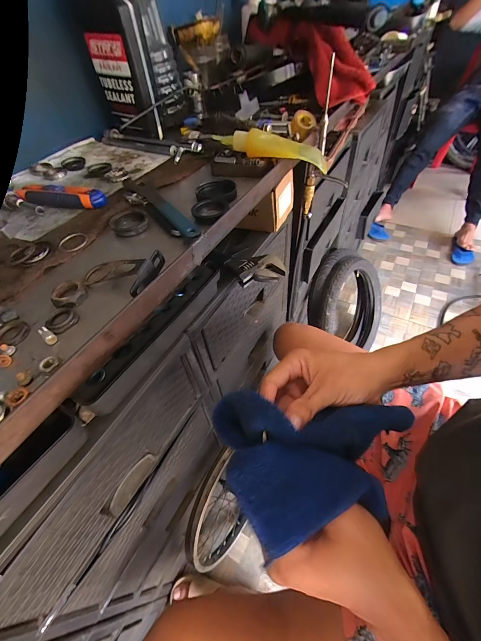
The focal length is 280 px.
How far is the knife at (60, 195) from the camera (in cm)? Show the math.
Edge pixels: (14, 192), (107, 199)
Physical size across the view ≈ 13.0 cm
Size in pixels = sqrt((107 - 14)^2 + (199 - 192)^2) = 93 px
Depth = focal length * physical size / size in pixels = 280 * 13.0 / 93 = 39.1 cm
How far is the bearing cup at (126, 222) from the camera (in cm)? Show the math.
Edge pixels: (109, 223), (149, 223)
Physical size across the view ≈ 4.9 cm
Size in pixels = 149 - 109 = 40 px
Depth = focal length * physical size / size in pixels = 280 * 4.9 / 40 = 34.3 cm
